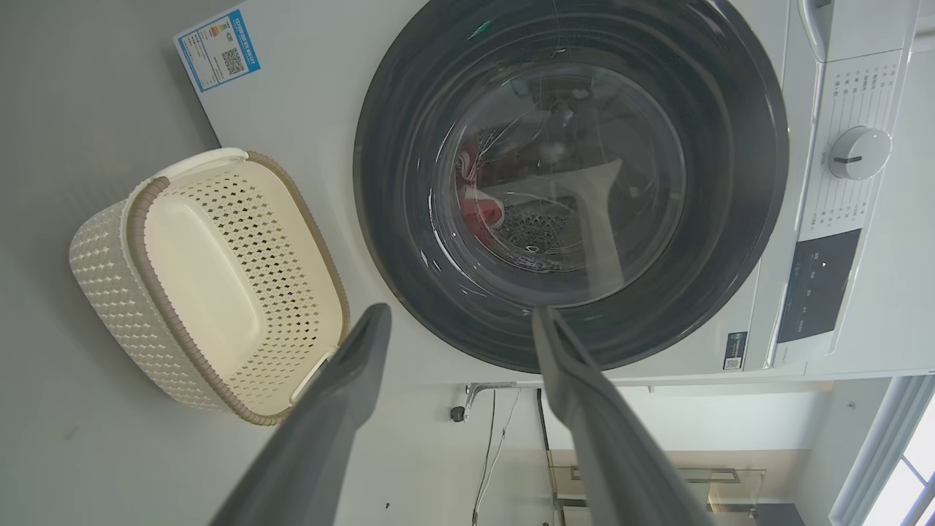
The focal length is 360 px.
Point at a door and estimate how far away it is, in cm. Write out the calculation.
Pixel: (730, 146)
Edge pixels: (355, 186), (784, 186)
Size in the image = 784 − 355 = 429 px
Actual size ≈ 43.3 cm
Distance = focal length × actual size / size in the image = 360 × 43.3 / 429 = 36.3 cm
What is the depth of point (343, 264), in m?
0.492
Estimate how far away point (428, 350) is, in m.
0.525
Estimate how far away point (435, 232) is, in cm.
44.4
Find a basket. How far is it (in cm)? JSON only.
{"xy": [102, 269], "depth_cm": 24.4}
